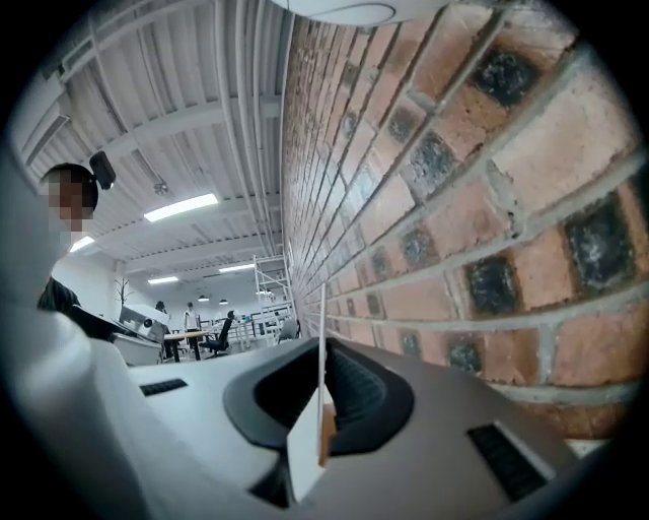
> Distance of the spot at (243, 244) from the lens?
Approx. 149.6 in
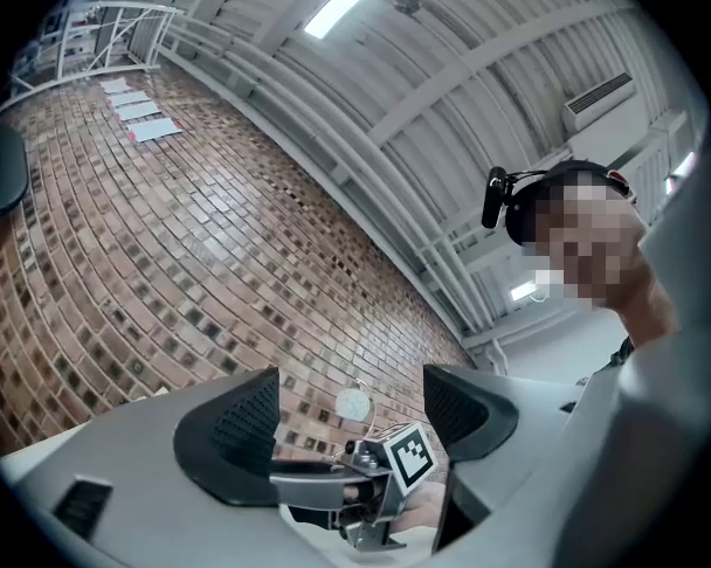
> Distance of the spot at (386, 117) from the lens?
Approx. 43.8 in
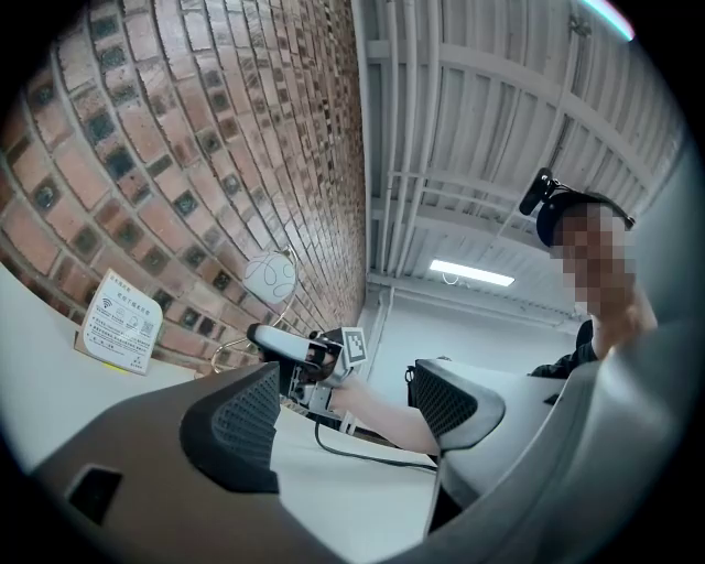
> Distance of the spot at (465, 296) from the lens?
Approx. 102.5 in
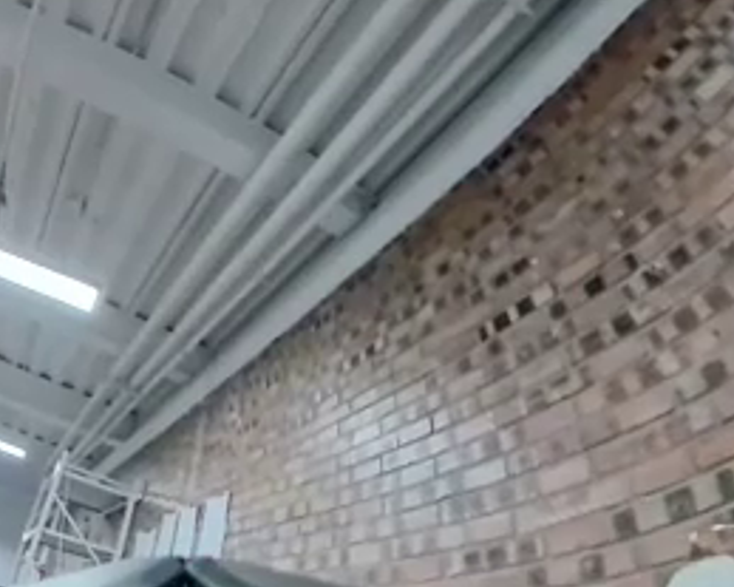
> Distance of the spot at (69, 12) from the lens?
Approx. 53.2 in
